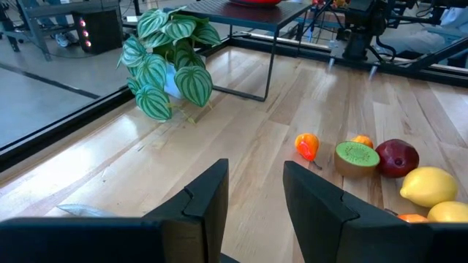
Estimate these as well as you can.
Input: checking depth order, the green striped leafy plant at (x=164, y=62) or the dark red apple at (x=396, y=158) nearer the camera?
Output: dark red apple
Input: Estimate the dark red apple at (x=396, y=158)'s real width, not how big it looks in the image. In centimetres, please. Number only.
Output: 4
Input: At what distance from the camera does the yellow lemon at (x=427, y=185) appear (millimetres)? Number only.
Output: 247
